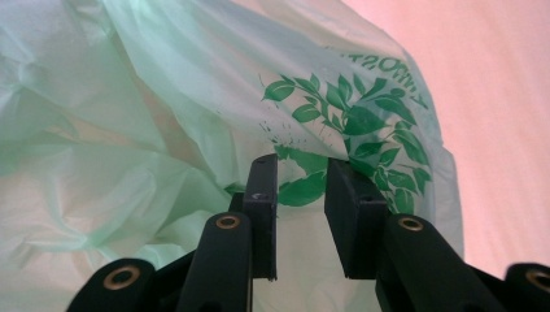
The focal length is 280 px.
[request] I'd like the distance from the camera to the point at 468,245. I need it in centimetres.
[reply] 24.3 centimetres.
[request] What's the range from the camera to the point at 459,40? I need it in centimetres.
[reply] Looks like 26.8 centimetres.
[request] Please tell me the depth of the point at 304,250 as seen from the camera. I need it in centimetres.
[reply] I'd say 22.6 centimetres.
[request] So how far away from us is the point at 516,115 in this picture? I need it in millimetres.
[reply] 263 millimetres.
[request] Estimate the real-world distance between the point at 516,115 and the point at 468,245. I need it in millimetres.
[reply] About 132 millimetres apart.
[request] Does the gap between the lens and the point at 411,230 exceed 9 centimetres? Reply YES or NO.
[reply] NO.
